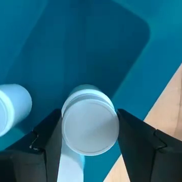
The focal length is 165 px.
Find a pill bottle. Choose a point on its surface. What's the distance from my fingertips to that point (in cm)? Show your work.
Where the fingertips would meet: at (93, 119), depth ≈ 10.9 cm
Pill bottle: at (90, 127), depth ≈ 9.2 cm
Forward = object depth - fingertip depth = 9.2 - 10.9 = -1.7 cm
Right of the fingertips ≈ -0.3 cm
Down from the fingertips ≈ 0.2 cm
Straight-line distance = √(forward² + right² + down²) = √((-1.7)² + (-0.3)² + 0.2²) = 1.7 cm
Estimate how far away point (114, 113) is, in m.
0.091
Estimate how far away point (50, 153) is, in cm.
6.9
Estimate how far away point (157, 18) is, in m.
0.153
